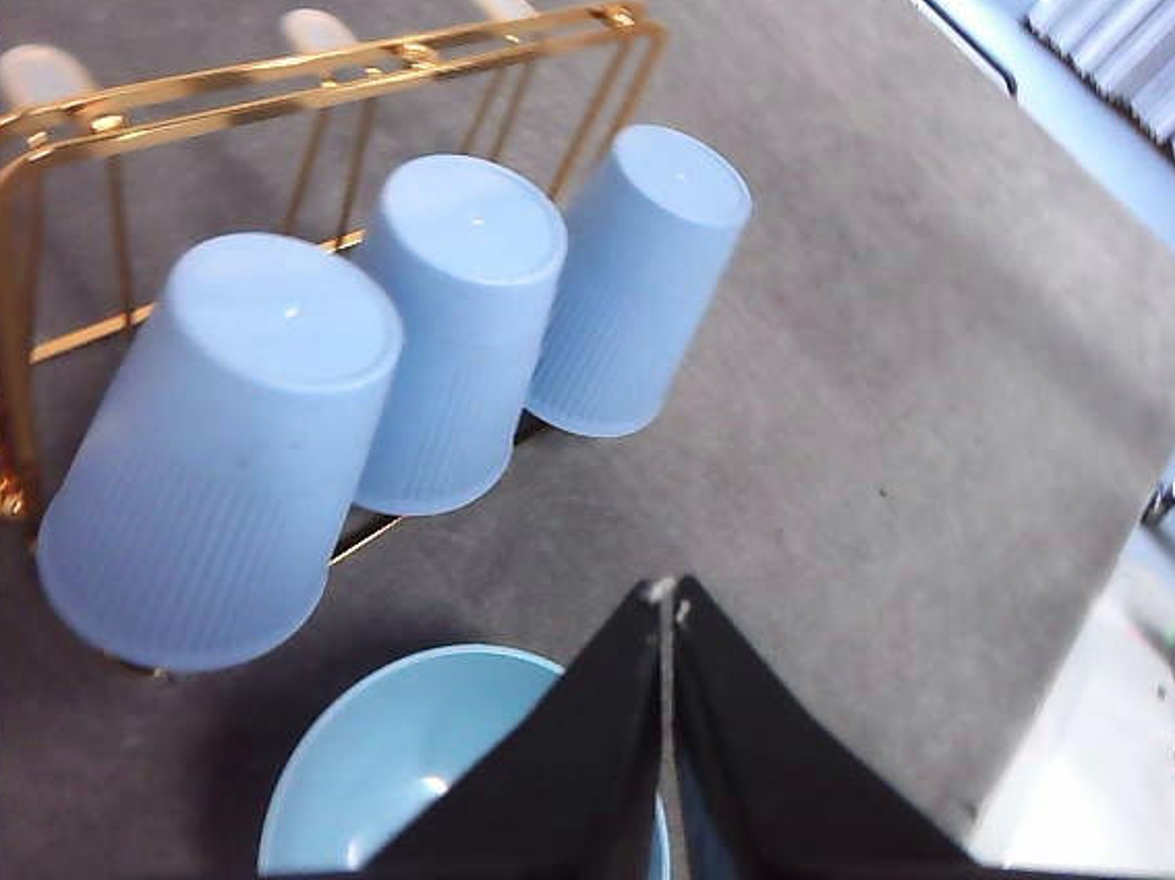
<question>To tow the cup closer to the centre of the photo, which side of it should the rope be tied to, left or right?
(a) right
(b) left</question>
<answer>(a)</answer>
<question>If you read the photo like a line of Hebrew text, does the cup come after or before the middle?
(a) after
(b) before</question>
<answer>(a)</answer>
